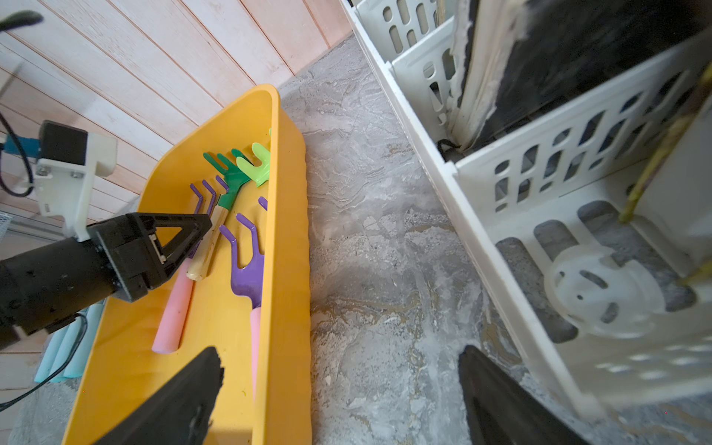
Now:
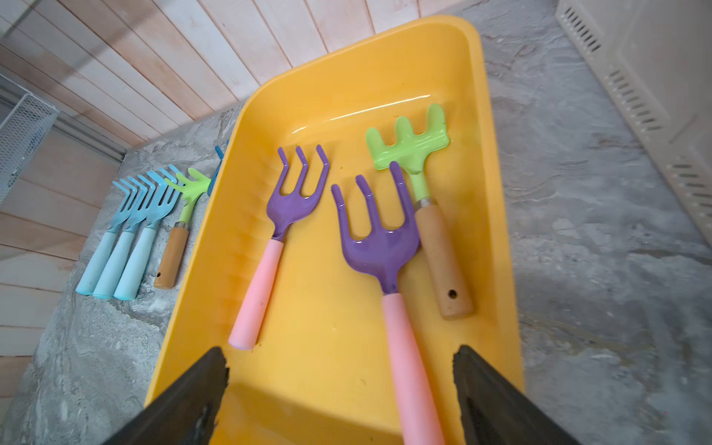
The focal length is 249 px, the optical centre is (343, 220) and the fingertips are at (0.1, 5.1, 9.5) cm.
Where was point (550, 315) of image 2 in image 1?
[361, 296]
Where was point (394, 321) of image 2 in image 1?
[255, 328]
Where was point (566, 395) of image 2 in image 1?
[370, 358]
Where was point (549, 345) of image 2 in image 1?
[361, 321]
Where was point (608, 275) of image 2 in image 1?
[394, 254]
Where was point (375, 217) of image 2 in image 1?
[256, 247]
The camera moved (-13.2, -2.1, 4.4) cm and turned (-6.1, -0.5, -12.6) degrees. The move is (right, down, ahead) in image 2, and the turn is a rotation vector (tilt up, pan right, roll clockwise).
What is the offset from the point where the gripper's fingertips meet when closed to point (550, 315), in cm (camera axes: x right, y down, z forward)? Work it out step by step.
Match in image 1: (361, 296)
Lens distortion: small
With the camera's turn undone = (361, 296) rotated by (6.1, 0.5, 12.6) degrees = (349, 270)
Disparity in x = 349 - 550 = -201 px
Pixels from centre = 349 - 343 = 6 px
Depth = (focal length × move right - pixels from centre × move ahead) / disparity = (249 × (-13.2) - 6 × 4.4) / (-201) = (-3286.8 - 26.4) / (-201) = -3313.2 / (-201) = 16.5 cm
Right of the camera ≈ 13.8 cm
Down from the camera ≈ 5.9 cm
From the fingertips = (right, down, depth) - fingertips = (13.8, 5.9, 16.5) - (0.1, 5.1, 9.5) = (13.7, 0.8, 7.0) cm
Between the fingers? no
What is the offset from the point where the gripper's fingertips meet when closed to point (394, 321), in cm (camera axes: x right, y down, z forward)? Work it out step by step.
Match in image 1: (255, 328)
Lens distortion: small
With the camera's turn undone = (255, 328) rotated by (6.1, 0.5, 12.6) degrees = (243, 277)
Disparity in x = 243 - 394 = -151 px
Pixels from centre = 243 - 343 = -100 px
Depth = (focal length × move right - pixels from centre × move ahead) / disparity = (249 × (-13.2) - (-100) × 4.4) / (-151) = (-3286.8 - (-440)) / (-151) = -2846.8 / (-151) = 18.9 cm
Right of the camera ≈ 3.9 cm
Down from the camera ≈ 7.2 cm
From the fingertips = (right, down, depth) - fingertips = (3.9, 7.2, 18.9) - (0.1, 5.1, 9.5) = (3.8, 2.1, 9.4) cm
Between the fingers? no
